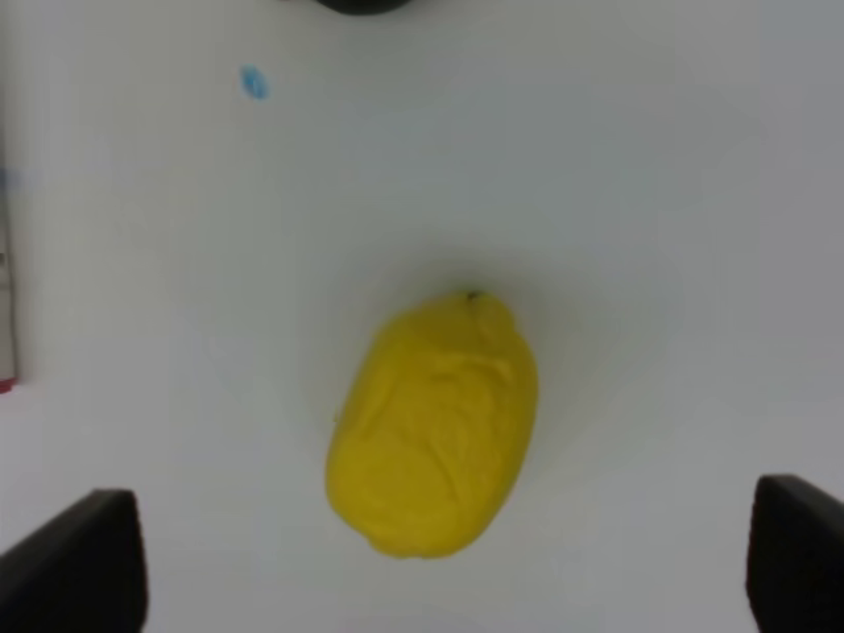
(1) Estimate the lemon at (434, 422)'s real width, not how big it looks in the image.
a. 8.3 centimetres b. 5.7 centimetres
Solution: b.
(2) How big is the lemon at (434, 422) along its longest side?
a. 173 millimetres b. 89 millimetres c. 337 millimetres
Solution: b.
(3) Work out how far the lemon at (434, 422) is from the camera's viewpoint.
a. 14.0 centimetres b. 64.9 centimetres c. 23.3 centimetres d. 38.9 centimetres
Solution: c.
